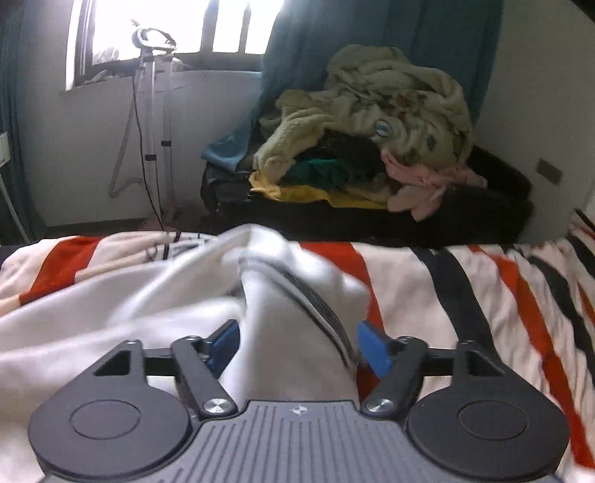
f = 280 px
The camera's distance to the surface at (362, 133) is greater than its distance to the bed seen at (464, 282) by 63 cm.
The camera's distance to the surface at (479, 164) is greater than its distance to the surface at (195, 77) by 31 cm.
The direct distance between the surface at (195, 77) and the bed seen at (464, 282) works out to 137 cm.
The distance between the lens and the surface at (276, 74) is 108 cm.
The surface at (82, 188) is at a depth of 114 cm.
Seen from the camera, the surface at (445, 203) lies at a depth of 99 cm.
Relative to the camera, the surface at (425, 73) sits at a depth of 89 cm.
